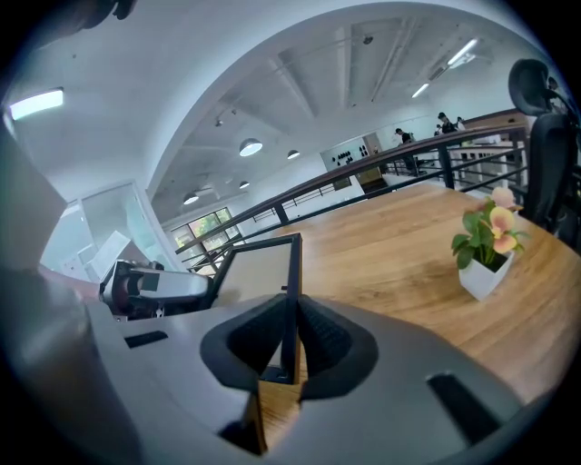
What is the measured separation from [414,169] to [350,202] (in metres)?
3.873

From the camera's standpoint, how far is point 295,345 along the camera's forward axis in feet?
0.295

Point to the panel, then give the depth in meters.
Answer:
(259, 268), 0.148 meters

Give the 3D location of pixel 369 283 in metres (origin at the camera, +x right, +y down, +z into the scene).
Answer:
(0.158, 0.112, 0.245)

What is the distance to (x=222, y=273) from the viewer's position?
0.490 feet

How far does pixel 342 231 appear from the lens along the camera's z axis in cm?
51.3

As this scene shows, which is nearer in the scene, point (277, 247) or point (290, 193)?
point (277, 247)

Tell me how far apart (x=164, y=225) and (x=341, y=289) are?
5.644 m

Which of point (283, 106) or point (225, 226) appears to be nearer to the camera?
point (225, 226)

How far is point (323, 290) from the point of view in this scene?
0.948ft

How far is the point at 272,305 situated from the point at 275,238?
0.094m

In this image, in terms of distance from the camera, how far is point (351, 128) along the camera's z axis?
456.0 cm

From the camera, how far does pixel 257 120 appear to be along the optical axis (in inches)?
130.64

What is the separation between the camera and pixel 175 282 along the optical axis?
0.366ft

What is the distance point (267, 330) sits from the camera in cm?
8.1

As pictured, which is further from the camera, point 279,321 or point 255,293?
point 255,293

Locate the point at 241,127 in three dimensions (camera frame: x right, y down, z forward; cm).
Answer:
(-146.4, -296.6, 334.4)

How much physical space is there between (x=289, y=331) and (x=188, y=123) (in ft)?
6.125

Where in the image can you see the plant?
[487, 246]
